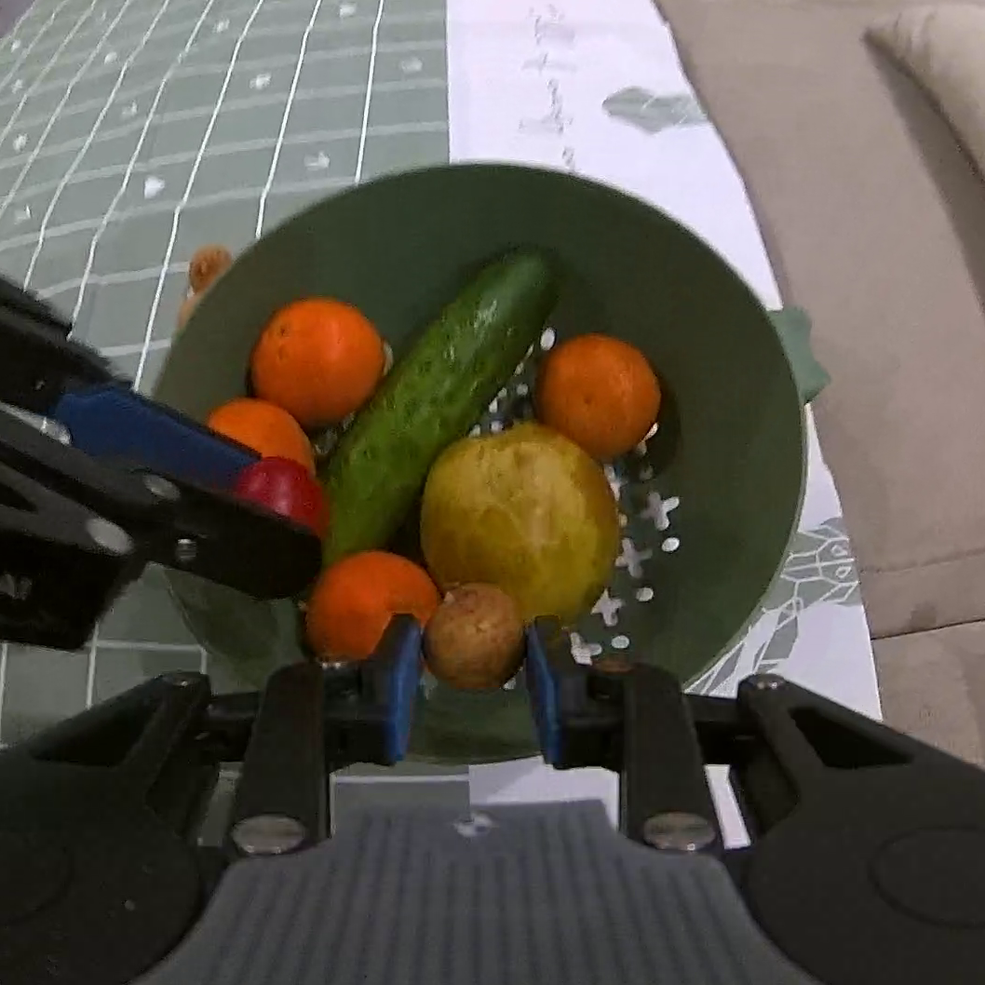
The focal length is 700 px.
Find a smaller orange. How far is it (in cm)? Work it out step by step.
Position in the image: (597, 392)
Opposite edges: (546, 357), (651, 427)
Size in pixels = sqrt((651 - 546)^2 + (427 - 357)^2) = 126 px
True size ≈ 4.5 cm
Depth = focal length * true size / size in pixels = 700 * 4.5 / 126 = 25.0 cm
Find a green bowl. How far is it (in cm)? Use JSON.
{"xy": [395, 245], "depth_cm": 24.9}
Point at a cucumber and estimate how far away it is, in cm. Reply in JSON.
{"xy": [437, 392], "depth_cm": 22.9}
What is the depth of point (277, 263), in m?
0.228
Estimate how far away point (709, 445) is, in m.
0.234
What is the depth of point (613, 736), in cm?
9.5
